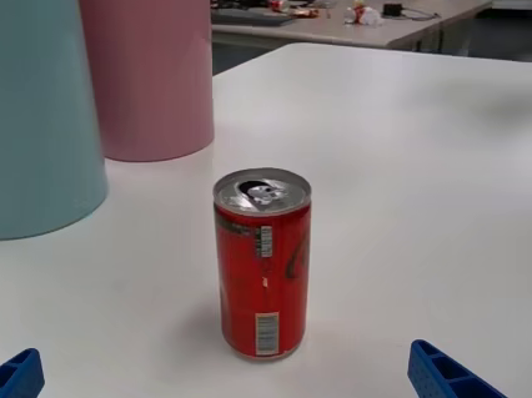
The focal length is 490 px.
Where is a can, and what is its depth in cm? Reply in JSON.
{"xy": [260, 263], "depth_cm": 25.2}
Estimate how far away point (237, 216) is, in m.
0.24
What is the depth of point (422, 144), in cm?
55.5
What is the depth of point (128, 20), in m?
0.47
